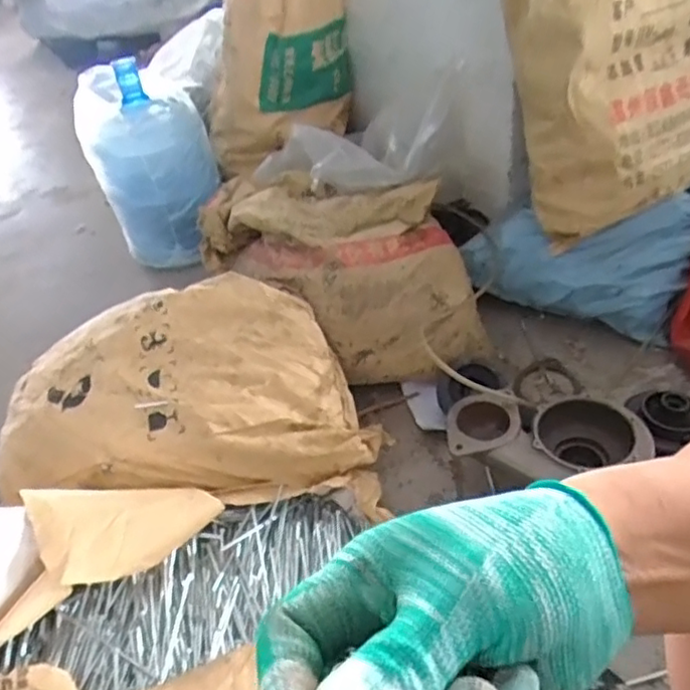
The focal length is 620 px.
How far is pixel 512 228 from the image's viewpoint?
118.7cm

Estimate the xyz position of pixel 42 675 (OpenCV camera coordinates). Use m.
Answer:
(-0.346, 0.379, 0.714)

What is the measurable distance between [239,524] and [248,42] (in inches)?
40.95

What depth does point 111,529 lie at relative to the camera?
0.78m

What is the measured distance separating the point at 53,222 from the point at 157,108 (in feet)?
2.16

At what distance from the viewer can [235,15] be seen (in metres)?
1.35

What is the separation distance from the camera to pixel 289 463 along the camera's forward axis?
914 millimetres

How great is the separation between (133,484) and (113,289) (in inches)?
31.62

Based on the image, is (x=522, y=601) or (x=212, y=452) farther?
(x=212, y=452)

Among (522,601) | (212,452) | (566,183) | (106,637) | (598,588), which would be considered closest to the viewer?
(522,601)

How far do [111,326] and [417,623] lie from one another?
0.86m

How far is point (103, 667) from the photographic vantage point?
764 mm

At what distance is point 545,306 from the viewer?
3.898 ft

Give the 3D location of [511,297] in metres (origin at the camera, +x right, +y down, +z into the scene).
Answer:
(0.326, -0.094, 1.222)

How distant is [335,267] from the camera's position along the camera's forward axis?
1.00 meters

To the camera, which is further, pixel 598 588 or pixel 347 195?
pixel 347 195

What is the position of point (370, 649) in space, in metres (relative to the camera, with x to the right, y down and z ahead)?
(0.008, 0.098, 0.202)

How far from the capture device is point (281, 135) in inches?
57.50

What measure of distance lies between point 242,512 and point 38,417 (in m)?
0.34

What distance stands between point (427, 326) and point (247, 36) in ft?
2.59

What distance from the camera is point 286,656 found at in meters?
0.21

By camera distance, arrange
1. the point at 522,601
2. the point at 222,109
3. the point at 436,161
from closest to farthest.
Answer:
the point at 522,601
the point at 436,161
the point at 222,109

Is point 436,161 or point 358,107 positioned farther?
point 358,107
